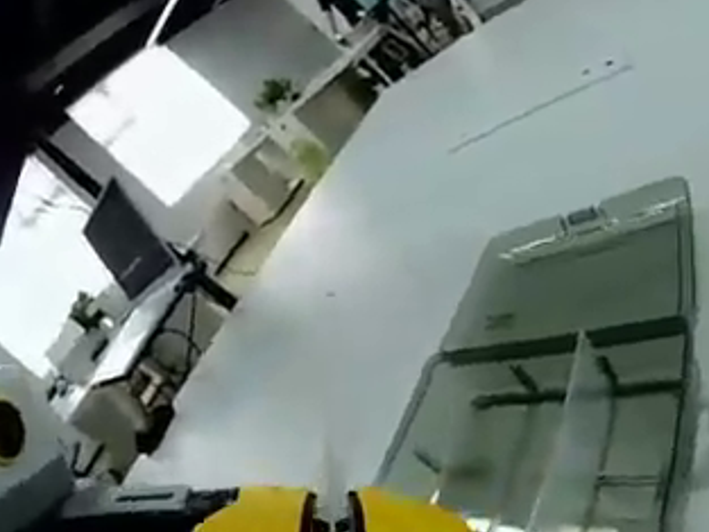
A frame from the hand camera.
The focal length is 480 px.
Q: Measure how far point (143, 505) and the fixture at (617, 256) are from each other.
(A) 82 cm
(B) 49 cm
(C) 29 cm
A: C
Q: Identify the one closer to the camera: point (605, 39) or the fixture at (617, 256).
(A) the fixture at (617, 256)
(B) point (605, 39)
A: A
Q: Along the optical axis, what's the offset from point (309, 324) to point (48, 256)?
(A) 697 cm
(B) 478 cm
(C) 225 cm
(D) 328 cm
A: D
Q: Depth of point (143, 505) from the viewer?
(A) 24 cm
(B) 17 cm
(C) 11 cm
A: B
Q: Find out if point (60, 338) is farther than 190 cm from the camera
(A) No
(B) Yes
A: B
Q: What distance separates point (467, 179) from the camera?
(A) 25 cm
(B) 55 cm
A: B
